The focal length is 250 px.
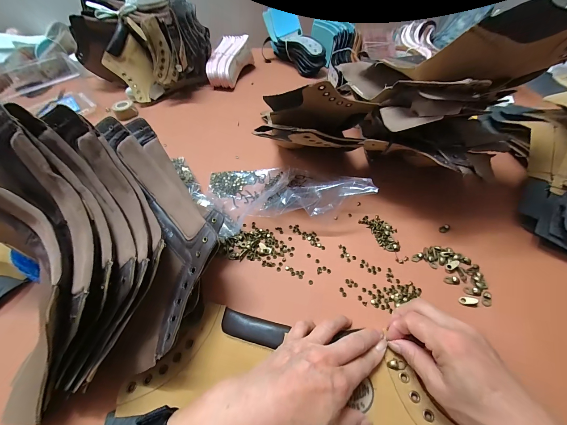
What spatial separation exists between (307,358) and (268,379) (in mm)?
38

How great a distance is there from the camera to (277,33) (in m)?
0.70

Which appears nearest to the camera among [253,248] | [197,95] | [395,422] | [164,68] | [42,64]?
[395,422]

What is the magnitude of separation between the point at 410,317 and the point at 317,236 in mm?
153

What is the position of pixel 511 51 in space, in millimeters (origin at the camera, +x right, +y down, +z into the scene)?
(247, -174, 271)

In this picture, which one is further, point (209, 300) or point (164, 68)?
point (164, 68)

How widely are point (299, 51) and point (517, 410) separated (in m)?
0.75

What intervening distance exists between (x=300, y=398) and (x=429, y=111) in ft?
1.06

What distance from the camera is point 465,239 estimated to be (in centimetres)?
35.6

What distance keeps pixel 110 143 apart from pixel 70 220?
0.11m

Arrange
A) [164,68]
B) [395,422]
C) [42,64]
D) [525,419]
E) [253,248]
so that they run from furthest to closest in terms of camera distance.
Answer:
[42,64]
[164,68]
[253,248]
[395,422]
[525,419]

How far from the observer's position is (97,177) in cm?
27.5

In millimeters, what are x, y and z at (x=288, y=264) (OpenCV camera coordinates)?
(7, 69, 331)

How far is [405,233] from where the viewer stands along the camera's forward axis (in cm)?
35.5

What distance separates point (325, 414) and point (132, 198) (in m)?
0.28

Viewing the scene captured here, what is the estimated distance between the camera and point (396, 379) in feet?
0.81

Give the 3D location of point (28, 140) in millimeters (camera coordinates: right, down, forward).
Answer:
(-237, -66, 232)

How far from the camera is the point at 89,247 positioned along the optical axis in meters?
0.24

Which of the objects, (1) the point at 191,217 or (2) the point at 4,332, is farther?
(2) the point at 4,332

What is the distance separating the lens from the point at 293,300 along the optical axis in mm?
303

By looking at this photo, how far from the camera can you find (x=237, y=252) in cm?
34.1

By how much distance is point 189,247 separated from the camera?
26.8 cm
